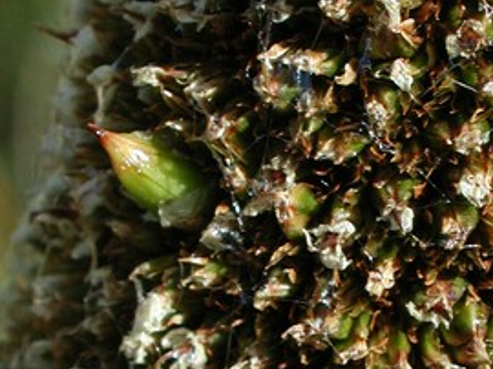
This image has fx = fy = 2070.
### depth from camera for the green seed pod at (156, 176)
6.2 in

